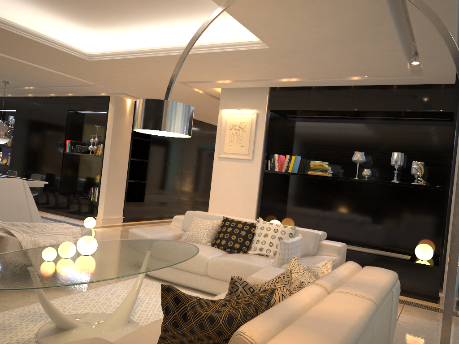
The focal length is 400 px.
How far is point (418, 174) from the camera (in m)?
4.988
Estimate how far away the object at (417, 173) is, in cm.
528.2
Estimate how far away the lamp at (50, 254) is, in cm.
265.7
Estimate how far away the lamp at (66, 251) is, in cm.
277.8
